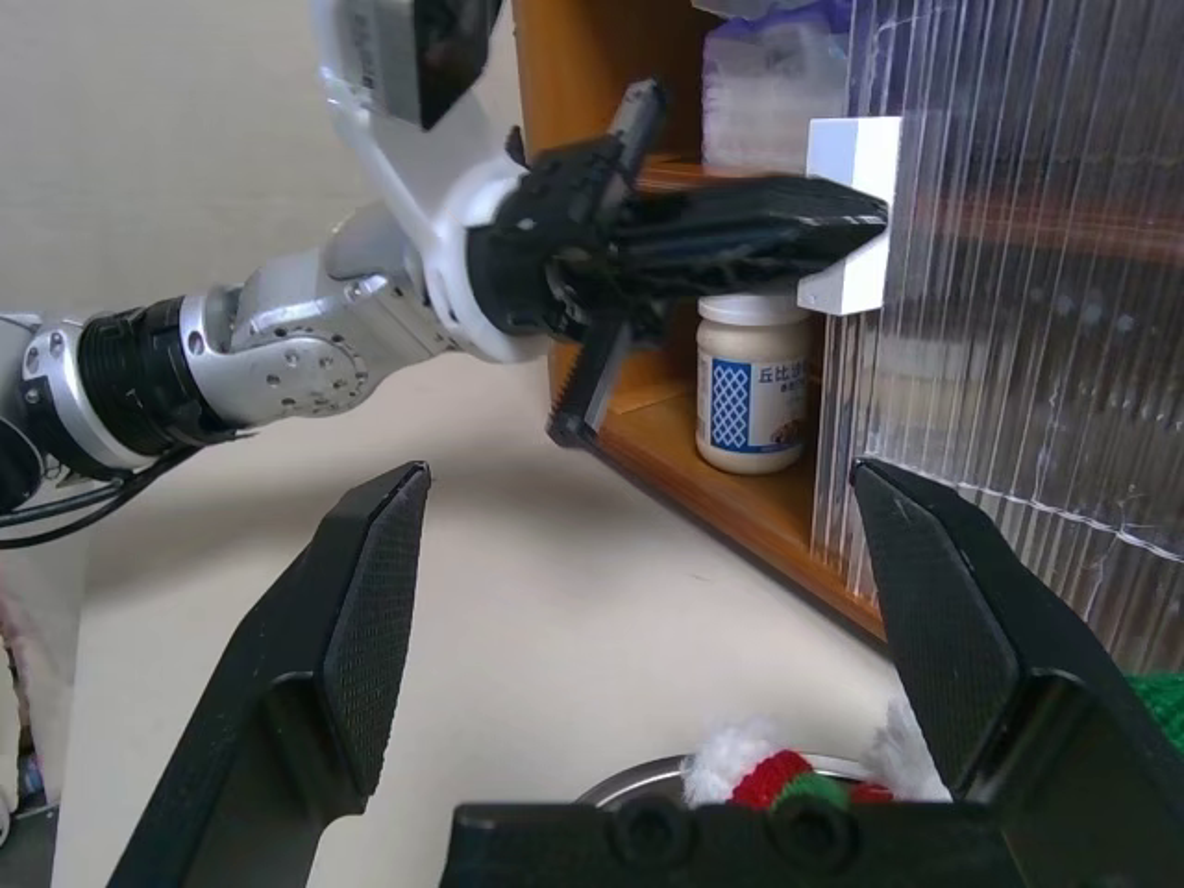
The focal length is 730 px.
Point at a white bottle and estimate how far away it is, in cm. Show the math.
Location: (753, 337)
Edges: (697, 382), (806, 384)
Size in pixels = √((806 - 697)² + (384 - 382)²) = 109 px
Actual size ≈ 5.2 cm
Depth = focal length × actual size / size in pixels = 730 × 5.2 / 109 = 34.8 cm
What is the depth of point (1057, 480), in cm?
20.8
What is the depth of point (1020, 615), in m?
0.071
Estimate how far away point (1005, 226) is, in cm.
19.9
